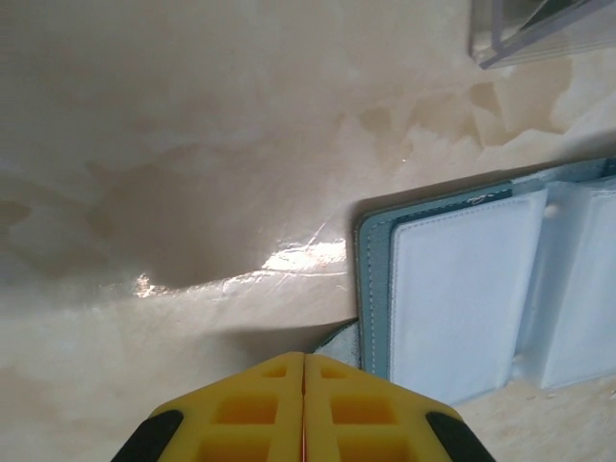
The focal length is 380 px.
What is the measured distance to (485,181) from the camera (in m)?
0.128

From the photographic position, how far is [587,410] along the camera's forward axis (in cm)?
22.6

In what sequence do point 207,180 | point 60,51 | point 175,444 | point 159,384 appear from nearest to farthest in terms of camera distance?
point 175,444, point 60,51, point 207,180, point 159,384

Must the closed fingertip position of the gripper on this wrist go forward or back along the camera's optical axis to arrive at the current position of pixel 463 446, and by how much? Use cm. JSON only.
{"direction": "back", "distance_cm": 3.8}

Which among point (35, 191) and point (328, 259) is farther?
point (328, 259)

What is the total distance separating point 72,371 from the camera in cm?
10.8

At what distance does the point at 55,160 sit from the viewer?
0.281ft

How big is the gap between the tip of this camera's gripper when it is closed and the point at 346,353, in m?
0.046

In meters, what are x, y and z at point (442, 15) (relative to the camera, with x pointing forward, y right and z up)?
(0.100, 0.038, 0.058)

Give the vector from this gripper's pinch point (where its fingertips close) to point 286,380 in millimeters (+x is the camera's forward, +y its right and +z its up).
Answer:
(-18, -4, 5)

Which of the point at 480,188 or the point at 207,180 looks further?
the point at 480,188

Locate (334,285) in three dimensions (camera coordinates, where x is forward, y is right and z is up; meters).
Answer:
(0.125, 0.011, -0.017)

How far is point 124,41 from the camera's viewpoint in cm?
8.1

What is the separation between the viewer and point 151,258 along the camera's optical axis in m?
0.102

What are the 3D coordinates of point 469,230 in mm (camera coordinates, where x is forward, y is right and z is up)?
(125, 55, 1)

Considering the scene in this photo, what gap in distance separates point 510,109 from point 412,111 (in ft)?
0.119

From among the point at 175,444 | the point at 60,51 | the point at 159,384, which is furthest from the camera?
the point at 159,384

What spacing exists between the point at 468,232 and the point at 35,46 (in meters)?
0.125

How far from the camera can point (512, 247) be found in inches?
5.29

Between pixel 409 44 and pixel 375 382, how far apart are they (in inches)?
3.36

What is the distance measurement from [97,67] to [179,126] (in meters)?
0.020

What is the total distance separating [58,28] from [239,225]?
0.194ft

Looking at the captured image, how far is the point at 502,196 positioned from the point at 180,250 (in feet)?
0.347

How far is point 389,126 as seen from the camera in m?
0.109

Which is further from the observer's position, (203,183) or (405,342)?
(405,342)

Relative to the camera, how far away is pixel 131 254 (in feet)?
0.328

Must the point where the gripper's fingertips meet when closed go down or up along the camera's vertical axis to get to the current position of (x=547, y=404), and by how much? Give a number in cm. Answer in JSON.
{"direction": "down", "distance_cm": 6.0}
